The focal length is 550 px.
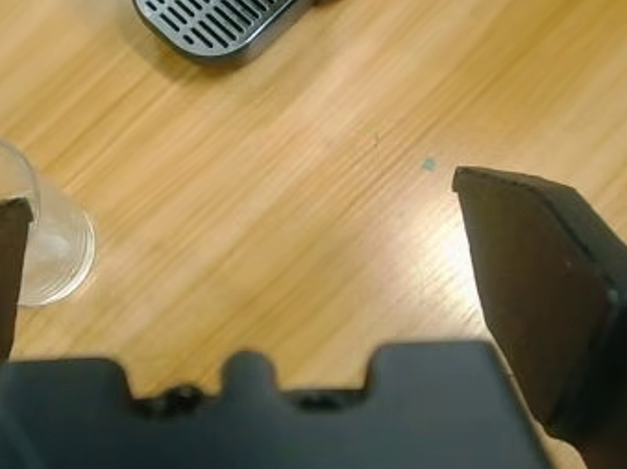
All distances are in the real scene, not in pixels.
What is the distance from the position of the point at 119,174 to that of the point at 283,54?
0.398ft

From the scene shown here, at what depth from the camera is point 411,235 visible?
0.310 m

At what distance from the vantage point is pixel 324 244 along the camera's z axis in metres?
0.306

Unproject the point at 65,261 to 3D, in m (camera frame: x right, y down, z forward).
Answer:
(-0.126, 0.014, 0.267)

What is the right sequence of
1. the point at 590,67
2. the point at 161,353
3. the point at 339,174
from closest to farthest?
the point at 161,353
the point at 339,174
the point at 590,67

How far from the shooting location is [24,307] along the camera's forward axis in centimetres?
28.9

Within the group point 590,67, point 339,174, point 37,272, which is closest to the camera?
point 37,272

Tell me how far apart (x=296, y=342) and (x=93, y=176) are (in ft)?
0.494

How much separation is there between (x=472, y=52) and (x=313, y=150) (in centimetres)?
11.0

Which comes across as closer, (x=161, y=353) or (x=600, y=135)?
(x=161, y=353)

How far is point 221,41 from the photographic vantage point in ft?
0.989

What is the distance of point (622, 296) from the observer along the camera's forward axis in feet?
0.252

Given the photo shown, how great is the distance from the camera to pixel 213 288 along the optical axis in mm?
297

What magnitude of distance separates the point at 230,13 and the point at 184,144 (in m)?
0.077

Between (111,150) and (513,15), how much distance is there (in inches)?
9.82

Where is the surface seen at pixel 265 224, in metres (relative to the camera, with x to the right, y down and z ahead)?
(-0.027, -0.006, 0.307)

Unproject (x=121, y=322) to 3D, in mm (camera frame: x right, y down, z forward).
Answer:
(-105, 48, 290)

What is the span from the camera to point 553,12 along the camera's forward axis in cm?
34.3

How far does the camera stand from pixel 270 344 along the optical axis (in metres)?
0.293

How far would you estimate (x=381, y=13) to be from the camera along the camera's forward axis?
0.338 meters

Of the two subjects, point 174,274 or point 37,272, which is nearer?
point 37,272

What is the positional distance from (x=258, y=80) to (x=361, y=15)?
0.243 ft
